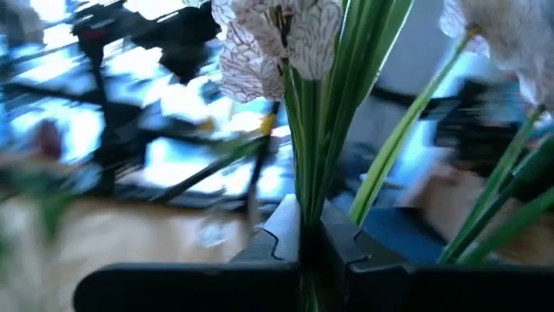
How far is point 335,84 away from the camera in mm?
90

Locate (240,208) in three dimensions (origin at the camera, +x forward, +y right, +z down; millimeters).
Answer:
(819, -115, 144)

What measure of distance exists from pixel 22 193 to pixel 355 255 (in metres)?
0.83

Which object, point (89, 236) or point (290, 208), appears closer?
point (290, 208)

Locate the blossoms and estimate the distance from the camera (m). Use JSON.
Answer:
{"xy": [269, 39], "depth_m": 0.092}

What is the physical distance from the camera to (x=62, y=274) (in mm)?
495

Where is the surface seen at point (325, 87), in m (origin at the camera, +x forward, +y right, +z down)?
(0.089, 0.015, -0.023)

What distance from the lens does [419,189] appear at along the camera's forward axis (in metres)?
1.72

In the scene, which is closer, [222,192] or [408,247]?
[222,192]

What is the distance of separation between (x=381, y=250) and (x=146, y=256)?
0.63m

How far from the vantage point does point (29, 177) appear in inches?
26.57

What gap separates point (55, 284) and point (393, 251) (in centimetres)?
61.1

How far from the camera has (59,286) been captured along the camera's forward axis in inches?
18.63

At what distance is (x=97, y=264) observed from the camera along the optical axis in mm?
531

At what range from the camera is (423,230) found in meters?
1.60

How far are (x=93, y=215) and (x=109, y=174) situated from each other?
0.15 metres

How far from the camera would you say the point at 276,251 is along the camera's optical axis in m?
0.06

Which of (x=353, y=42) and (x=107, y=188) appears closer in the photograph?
(x=353, y=42)
